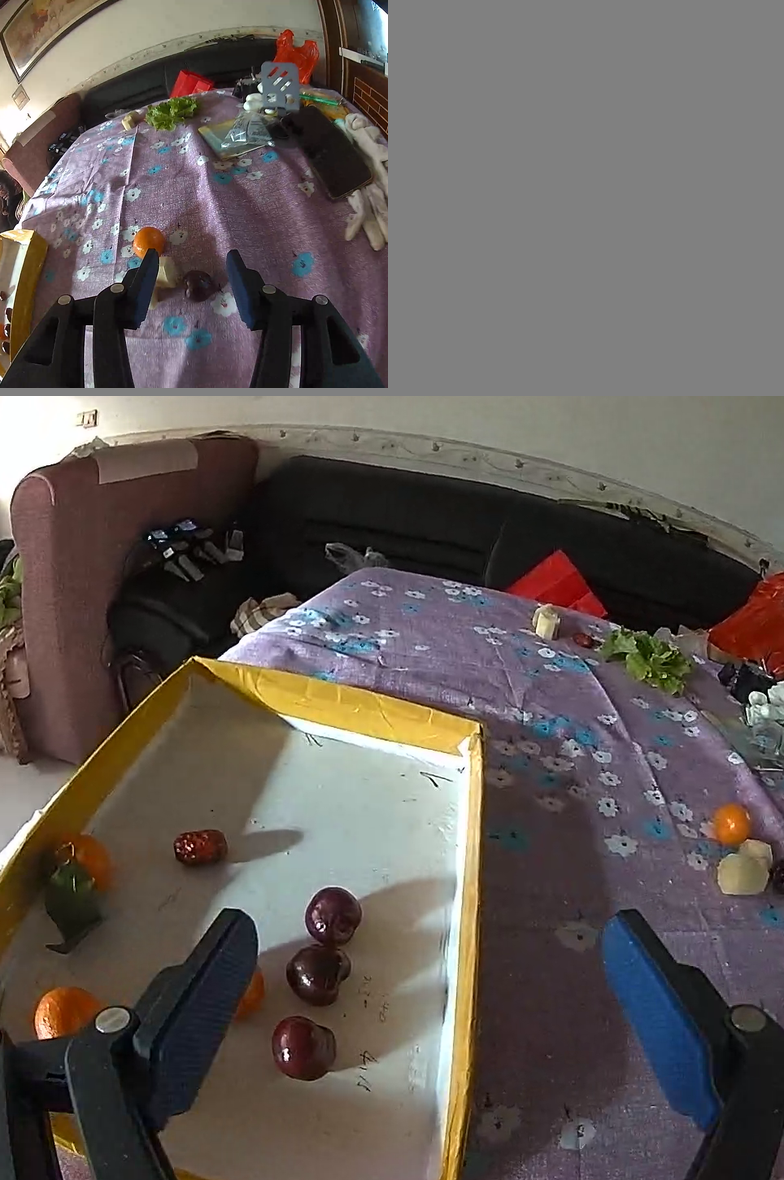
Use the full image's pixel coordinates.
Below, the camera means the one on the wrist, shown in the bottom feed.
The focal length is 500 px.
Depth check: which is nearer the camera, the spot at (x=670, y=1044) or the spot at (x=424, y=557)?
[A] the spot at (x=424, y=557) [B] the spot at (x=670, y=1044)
B
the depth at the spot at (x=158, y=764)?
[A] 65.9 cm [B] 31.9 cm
B
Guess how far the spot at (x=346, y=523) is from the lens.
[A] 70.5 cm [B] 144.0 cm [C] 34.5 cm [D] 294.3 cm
B
